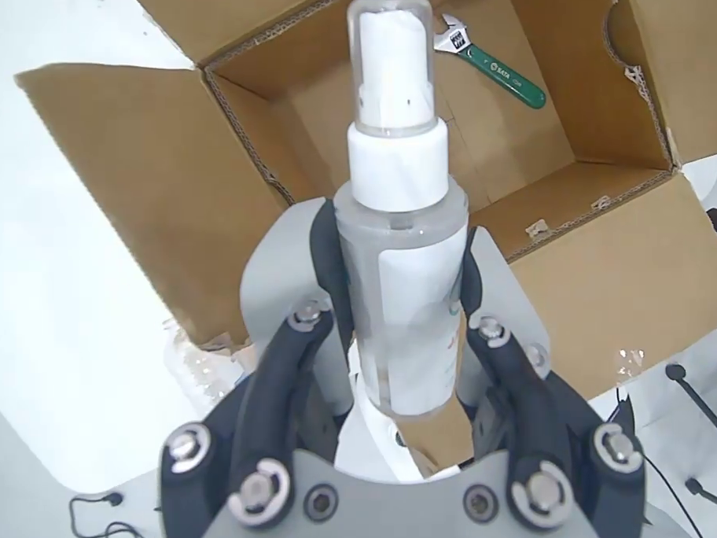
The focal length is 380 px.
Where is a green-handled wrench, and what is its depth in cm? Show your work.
Pixel: (493, 71)
Endpoints: (442, 32), (545, 93)
Span in the image = √((545 − 442)² + (93 − 32)²) = 120 px
Actual span ≈ 13.5 cm
Depth = focal length × actual span ÷ span in the image = 380 × 13.5 ÷ 120 = 42.8 cm
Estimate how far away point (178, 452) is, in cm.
6.7
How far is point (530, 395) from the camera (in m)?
0.076
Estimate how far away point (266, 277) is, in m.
0.102
